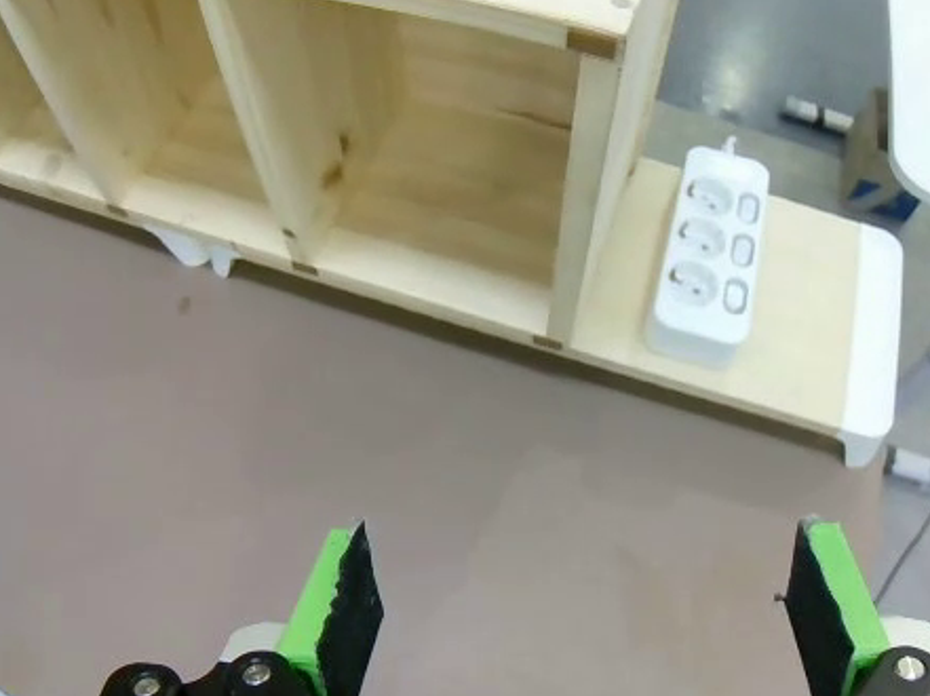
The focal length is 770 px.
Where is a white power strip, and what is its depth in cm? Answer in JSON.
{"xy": [701, 319], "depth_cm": 51.9}
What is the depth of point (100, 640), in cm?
45.4
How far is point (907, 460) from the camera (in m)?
1.508
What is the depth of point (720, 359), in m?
0.535
